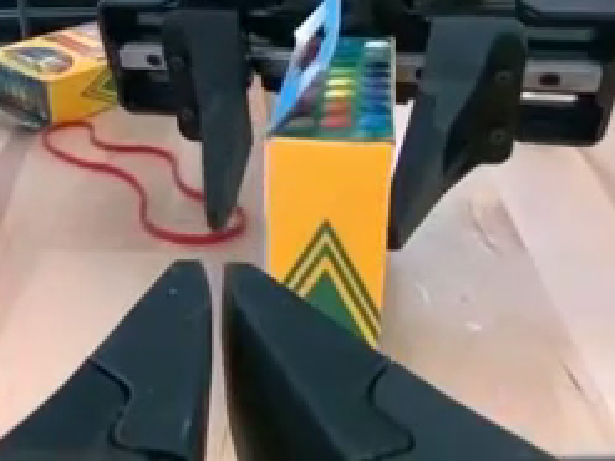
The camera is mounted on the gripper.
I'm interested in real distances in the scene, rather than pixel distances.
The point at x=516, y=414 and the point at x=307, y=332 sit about 18 cm from each other.
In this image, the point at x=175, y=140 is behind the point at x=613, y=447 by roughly 16 cm.
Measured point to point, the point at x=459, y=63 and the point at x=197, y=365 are 21 cm apart.
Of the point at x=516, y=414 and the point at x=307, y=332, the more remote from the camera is the point at x=516, y=414.
